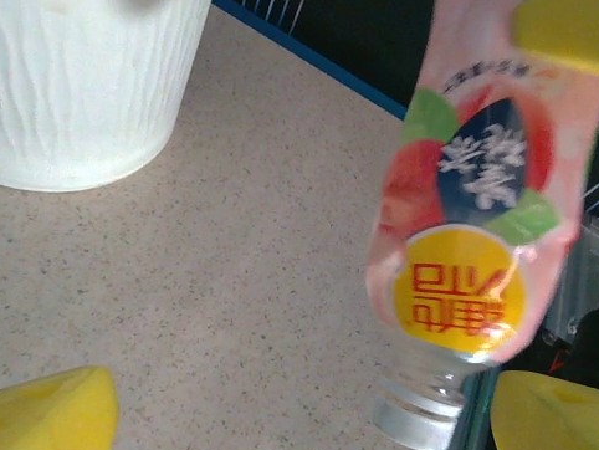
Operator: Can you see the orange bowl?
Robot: no
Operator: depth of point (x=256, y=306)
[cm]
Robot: Its depth is about 40.3 centimetres.
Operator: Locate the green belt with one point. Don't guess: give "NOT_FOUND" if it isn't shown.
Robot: NOT_FOUND
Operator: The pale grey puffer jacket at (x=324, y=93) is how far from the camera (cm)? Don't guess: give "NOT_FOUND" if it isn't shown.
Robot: NOT_FOUND
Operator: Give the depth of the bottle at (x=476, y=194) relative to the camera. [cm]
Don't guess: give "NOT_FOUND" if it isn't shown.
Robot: I'd estimate 15.6 centimetres.
